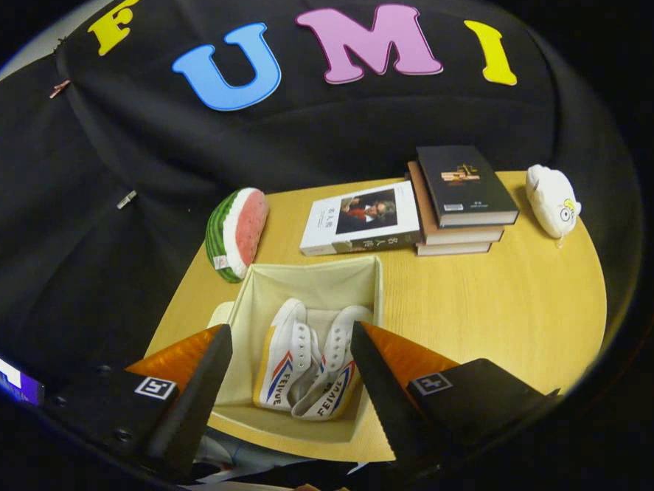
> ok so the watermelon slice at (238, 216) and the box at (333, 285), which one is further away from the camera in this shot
The watermelon slice.
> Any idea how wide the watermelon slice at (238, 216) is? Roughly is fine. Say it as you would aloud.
Fifteen centimetres.
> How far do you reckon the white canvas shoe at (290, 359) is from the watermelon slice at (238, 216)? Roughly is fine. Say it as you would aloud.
Forty-two centimetres.
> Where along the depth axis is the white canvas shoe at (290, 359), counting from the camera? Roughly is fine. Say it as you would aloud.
Thirty centimetres.
